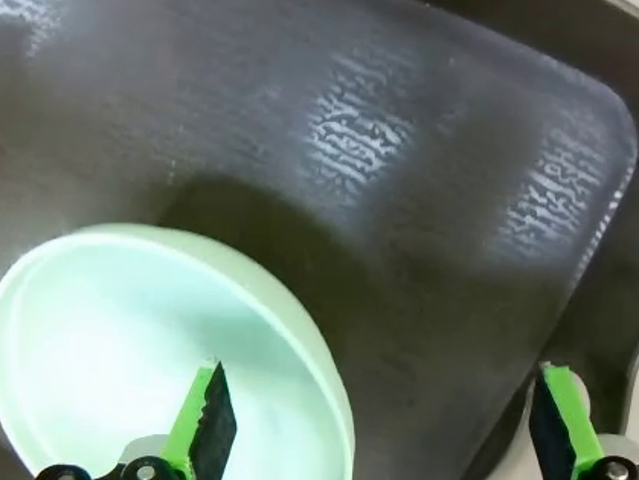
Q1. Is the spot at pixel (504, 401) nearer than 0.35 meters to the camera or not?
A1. yes

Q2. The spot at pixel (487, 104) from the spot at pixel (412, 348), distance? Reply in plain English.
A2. Just about 0.081 meters.

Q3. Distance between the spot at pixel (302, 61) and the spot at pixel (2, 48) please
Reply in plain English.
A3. It comes to 0.115 meters.

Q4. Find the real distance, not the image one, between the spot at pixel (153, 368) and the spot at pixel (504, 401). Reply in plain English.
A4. Roughly 0.117 meters.

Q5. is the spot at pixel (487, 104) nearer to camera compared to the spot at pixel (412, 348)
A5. yes

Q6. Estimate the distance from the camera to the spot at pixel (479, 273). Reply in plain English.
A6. Close to 0.166 meters.

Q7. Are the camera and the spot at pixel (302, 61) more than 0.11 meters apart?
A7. yes

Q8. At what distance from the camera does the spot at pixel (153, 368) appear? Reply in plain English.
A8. Maybe 0.173 meters.

